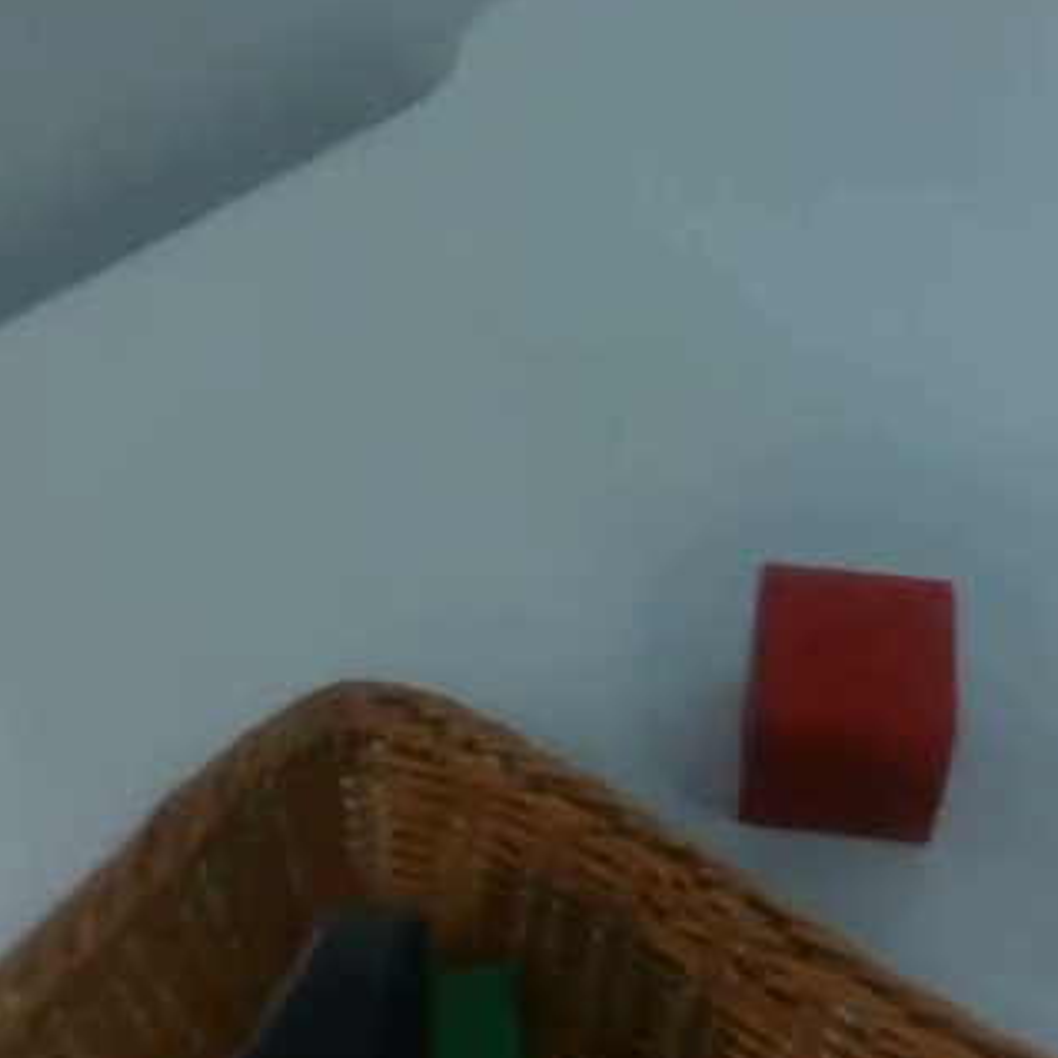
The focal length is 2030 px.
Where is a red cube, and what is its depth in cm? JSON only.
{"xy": [846, 697], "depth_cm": 49.5}
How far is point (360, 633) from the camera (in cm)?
57.6
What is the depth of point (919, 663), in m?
0.502
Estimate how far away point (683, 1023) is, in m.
0.454
